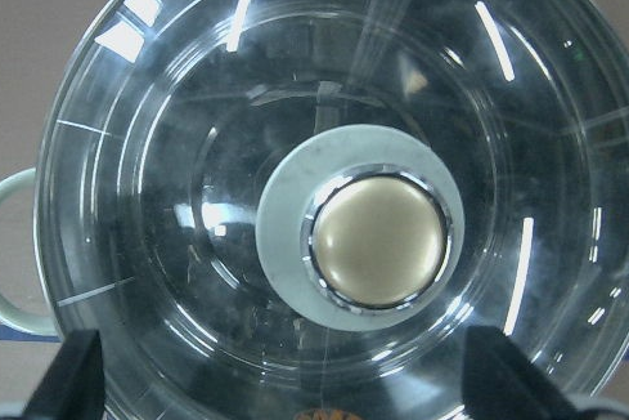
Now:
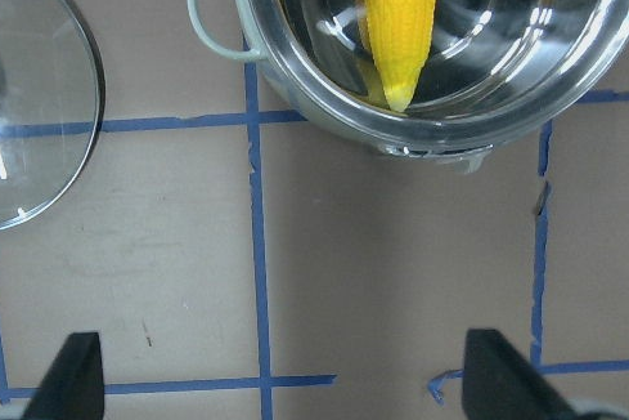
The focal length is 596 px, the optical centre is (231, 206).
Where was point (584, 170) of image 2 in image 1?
out of view
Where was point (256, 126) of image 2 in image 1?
hidden
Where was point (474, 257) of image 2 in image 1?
out of view
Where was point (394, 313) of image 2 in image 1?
out of view
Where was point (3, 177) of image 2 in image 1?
out of view
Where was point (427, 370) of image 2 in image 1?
out of view
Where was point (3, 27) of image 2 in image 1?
out of view
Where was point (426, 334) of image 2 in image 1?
out of view
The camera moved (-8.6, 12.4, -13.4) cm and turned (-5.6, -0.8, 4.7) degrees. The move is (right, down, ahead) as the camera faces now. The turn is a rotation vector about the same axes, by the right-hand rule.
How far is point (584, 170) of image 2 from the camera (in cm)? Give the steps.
Same point in image 1: out of view, so can't triangulate
Estimated depth ≈ 49.6 cm
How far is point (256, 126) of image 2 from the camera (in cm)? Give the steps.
Same point in image 1: hidden, so can't triangulate
Estimated depth ≈ 49.3 cm
